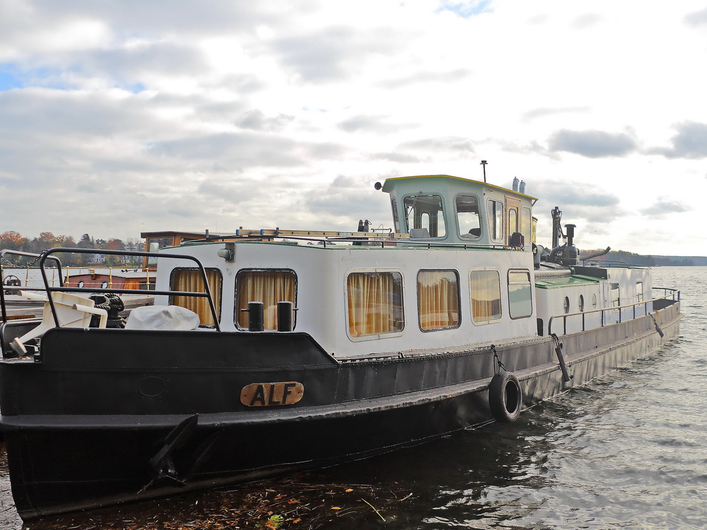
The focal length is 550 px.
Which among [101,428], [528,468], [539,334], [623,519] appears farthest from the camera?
[539,334]

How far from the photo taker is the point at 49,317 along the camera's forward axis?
19.3 feet

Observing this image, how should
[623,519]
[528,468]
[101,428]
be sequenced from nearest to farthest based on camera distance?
[101,428] → [623,519] → [528,468]

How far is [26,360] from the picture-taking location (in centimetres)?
532

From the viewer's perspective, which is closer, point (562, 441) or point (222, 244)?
point (222, 244)

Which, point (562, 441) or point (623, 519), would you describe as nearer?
point (623, 519)

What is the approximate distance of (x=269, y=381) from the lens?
240 inches

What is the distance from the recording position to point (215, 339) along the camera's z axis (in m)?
5.77

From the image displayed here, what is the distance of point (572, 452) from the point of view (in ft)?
27.6

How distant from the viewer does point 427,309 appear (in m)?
8.01

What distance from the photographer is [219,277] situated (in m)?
7.48

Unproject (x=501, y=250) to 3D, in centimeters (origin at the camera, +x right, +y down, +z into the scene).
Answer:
(254, -24, 949)

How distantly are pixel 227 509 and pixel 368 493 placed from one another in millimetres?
1605

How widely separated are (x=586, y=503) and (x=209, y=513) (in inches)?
175

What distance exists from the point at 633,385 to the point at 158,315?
453 inches

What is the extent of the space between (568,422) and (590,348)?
11.3 feet

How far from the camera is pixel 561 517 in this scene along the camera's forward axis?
6366mm

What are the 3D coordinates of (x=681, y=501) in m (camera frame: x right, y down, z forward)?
(4.14, 2.99, 6.94)

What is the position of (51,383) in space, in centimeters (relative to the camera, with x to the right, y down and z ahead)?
(-289, 113, 533)

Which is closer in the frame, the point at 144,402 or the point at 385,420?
the point at 144,402

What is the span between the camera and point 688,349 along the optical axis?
19.2 m

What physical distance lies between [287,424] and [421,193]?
5641mm

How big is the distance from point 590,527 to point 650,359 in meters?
12.4
